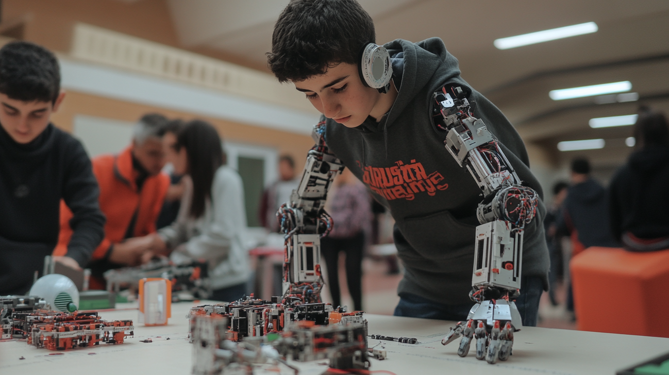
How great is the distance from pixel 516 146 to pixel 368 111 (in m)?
0.48

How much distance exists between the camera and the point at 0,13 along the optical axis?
592 cm

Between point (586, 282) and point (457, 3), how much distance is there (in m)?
4.26

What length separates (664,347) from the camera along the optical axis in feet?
3.59

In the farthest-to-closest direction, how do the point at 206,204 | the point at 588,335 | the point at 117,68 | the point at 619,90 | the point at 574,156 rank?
the point at 574,156
the point at 619,90
the point at 117,68
the point at 206,204
the point at 588,335

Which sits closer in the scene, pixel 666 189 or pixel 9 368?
pixel 9 368

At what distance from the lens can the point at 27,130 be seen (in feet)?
6.31

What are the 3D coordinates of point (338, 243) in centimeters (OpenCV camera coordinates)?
(4, 54, 491)

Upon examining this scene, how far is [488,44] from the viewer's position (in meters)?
7.72

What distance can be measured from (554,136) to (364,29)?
1639cm

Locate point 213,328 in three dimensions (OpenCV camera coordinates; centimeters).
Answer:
(-20, 23, 84)

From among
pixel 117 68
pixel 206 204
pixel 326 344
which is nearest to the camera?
pixel 326 344

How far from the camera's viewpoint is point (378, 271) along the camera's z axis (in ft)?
34.4

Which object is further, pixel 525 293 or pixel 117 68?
pixel 117 68

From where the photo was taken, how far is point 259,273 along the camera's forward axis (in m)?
4.70

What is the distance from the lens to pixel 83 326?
3.95 ft

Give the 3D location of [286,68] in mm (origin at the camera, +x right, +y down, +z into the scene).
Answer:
(-117, -292, 1257)

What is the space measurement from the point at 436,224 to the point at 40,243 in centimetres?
159

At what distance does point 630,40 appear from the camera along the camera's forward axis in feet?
24.5

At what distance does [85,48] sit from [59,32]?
367mm

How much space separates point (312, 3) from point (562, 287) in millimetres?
8428

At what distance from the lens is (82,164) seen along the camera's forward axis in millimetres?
2193

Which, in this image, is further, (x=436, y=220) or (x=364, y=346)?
(x=436, y=220)
